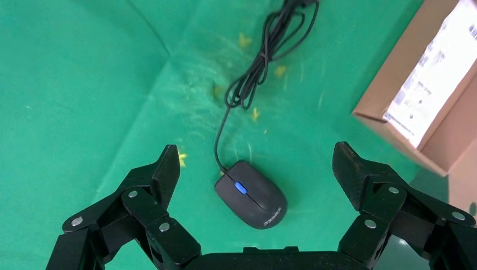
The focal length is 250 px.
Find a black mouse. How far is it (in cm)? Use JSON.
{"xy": [252, 194], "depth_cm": 31.0}
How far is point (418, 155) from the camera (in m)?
0.37
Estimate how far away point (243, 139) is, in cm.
29.9
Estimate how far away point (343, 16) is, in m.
0.29
